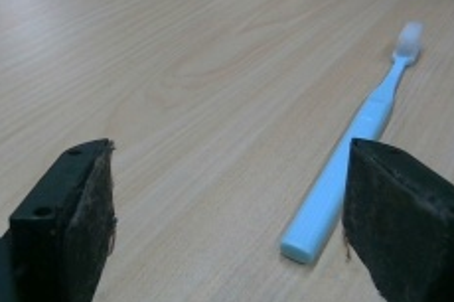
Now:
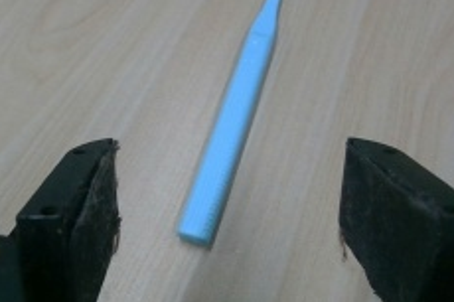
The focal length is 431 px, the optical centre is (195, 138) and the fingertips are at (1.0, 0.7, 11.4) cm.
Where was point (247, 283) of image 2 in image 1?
out of view
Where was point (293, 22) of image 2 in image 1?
[409, 101]
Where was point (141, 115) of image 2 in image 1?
[255, 147]
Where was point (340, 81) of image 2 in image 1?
out of view
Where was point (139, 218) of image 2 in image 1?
[240, 229]
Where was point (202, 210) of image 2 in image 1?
[305, 232]
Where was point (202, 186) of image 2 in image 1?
[310, 210]
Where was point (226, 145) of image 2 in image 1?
[337, 180]
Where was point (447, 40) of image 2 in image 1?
out of view
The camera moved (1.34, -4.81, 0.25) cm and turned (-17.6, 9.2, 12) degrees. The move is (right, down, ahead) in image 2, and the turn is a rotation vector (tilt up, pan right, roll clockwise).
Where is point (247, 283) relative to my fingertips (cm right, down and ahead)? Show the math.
In image 1: out of view, so can't triangulate
Depth by eye ≈ 14.6 cm
Right of the camera = (x − centre x) × depth / focal length = (247 − 195) × 14.6 / 431 = 1.8 cm
Down from the camera = (y − centre y) × depth / focal length = (283 − 138) × 14.6 / 431 = 4.9 cm
Offset = (right, down, depth) − fingertips = (1.8, 4.9, 14.6) − (1.0, 0.7, 11.4) = (0.8, 4.2, 3.2) cm
If I closed now, would that point be between the fingertips? no
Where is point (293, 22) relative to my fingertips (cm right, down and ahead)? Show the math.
In image 1: (409, 101)
Lens distortion: small
Corrected for the turn = (409, 101) rotated by (17.6, -9.2, -12) degrees = (317, -72)
Parallax in y = -72 − 22 = -94 px
Pixels from centre = -72 − 138 = -210 px
Depth = (focal length × move down − pixels from centre × move ahead) / parallax = (431 × (-4.81) − (-210) × 0.25) / (-94) = (-2073.11 − (-52.5)) / (-94) = -2020.61 / (-94) = 21.5 cm
Right of the camera = (x − centre x) × depth / focal length = (293 − 195) × 21.5 / 431 = 4.9 cm
Down from the camera = (y − centre y) × depth / focal length = (22 − 138) × 21.5 / 431 = -5.8 cm
Offset = (right, down, depth) − fingertips = (4.9, -5.8, 21.5) − (1.0, 0.7, 11.4) = (3.9, -6.5, 10.1) cm
If I closed now, would that point be between the fingertips? no
